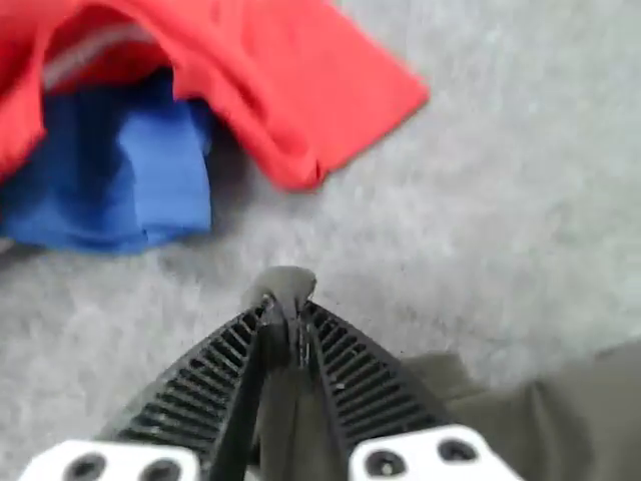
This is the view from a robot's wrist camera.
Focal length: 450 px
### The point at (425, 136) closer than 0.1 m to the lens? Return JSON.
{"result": false}

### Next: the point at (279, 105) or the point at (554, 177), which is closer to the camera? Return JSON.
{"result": "point at (279, 105)"}

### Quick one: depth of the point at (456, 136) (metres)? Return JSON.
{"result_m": 0.239}

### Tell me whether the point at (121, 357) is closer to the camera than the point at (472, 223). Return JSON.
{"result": true}

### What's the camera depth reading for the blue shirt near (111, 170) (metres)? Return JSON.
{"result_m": 0.197}

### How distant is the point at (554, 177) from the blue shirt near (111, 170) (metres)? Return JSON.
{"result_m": 0.215}

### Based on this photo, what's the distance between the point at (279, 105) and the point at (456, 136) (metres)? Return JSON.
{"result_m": 0.098}

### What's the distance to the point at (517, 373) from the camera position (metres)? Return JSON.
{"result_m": 0.194}

